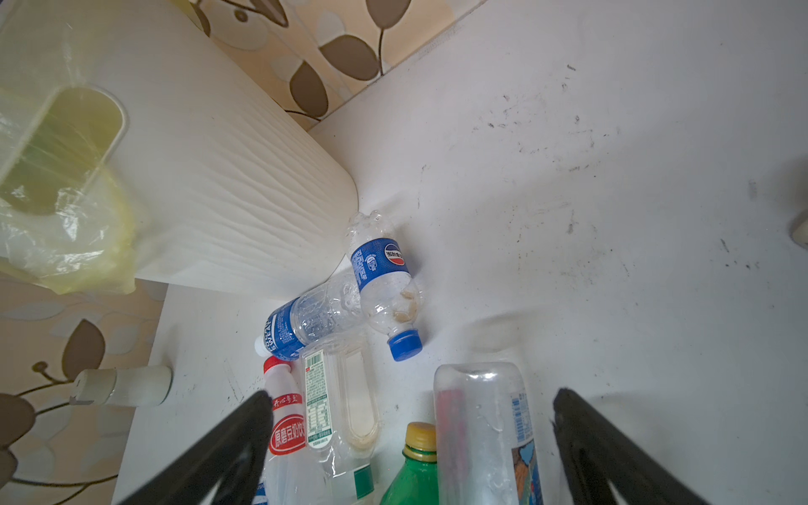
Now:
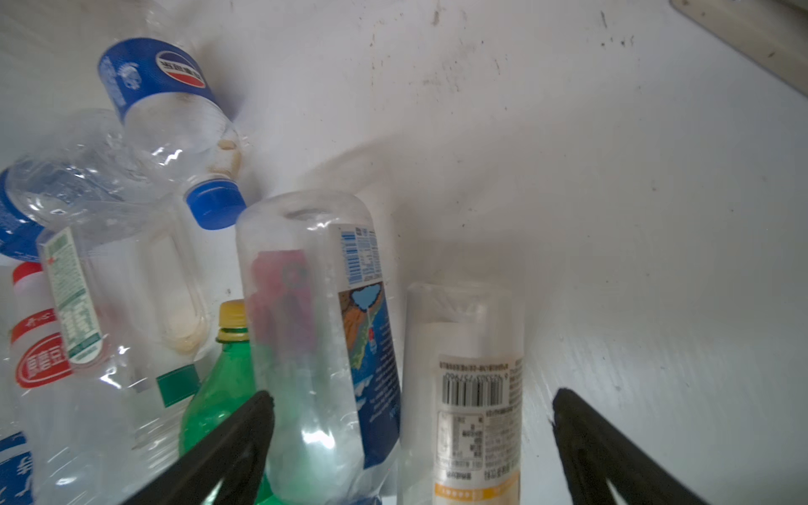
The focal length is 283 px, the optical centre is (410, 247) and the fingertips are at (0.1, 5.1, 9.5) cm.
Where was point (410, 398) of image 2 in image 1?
out of view
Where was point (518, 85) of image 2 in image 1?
[647, 287]
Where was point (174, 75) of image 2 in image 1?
[392, 260]
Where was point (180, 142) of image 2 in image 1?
[388, 301]
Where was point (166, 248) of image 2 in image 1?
[356, 362]
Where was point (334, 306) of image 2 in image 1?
[506, 458]
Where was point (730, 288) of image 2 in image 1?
out of view
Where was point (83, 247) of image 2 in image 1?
[326, 364]
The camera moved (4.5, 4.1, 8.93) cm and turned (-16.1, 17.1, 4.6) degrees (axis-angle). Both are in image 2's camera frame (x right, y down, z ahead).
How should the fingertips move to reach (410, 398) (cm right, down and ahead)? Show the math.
Same point in image 1: out of view, so can't triangulate
Estimated depth: about 13.1 cm
Right of the camera: about 0.0 cm
Down from the camera: about 6.5 cm
Offset = (right, down, depth) - fingertips = (0.0, 6.5, 13.1) - (0.1, 5.1, 9.5) = (-0.1, 1.4, 3.6) cm
Between the fingers? no
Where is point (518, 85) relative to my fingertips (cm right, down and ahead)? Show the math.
Same point in image 1: (647, 287)
Lens distortion: small, but non-square pixels can throw off triangulation
Estimated depth: about 17.4 cm
Right of the camera: about 6.6 cm
Down from the camera: about -9.3 cm
Offset = (right, down, depth) - fingertips = (6.6, -9.3, 17.4) - (0.1, 5.1, 9.5) = (6.5, -14.4, 7.9) cm
Between the fingers? no
